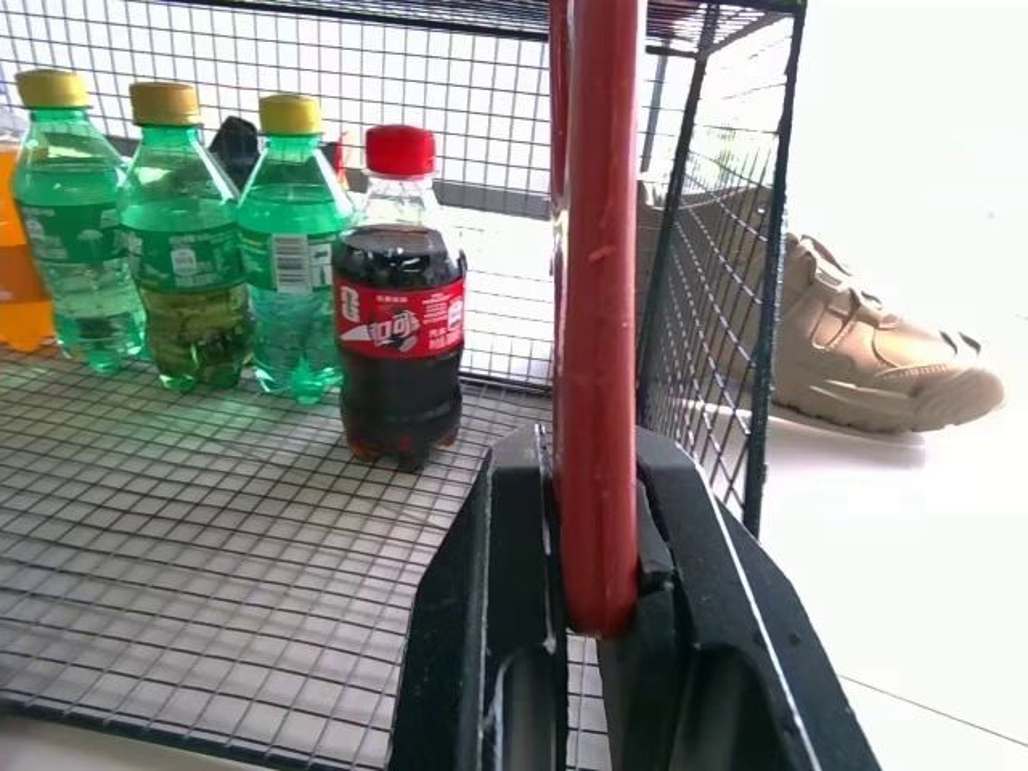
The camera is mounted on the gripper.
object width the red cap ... 3 cm
